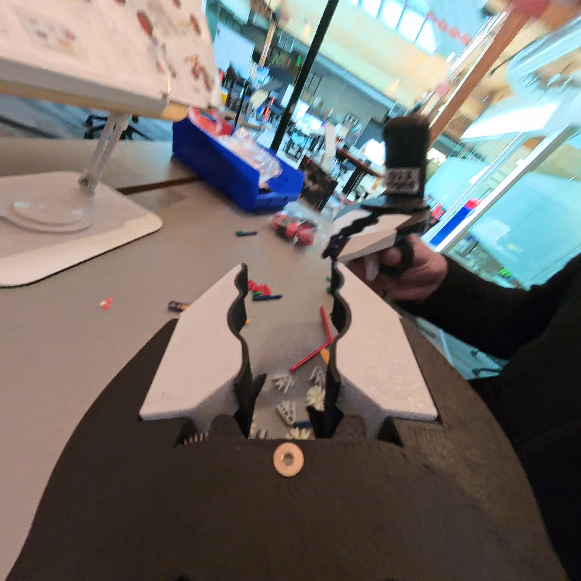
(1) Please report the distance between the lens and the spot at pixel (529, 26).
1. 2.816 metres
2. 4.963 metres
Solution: 1. 2.816 metres
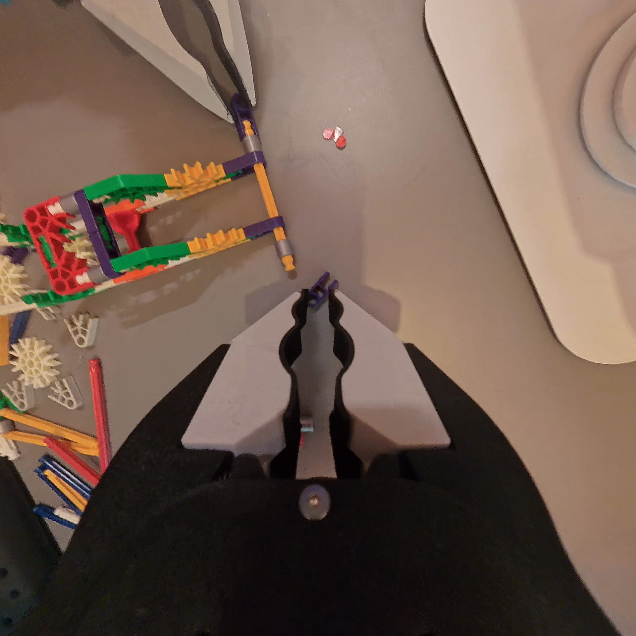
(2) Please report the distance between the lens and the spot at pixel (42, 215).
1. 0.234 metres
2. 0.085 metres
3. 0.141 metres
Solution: 3. 0.141 metres
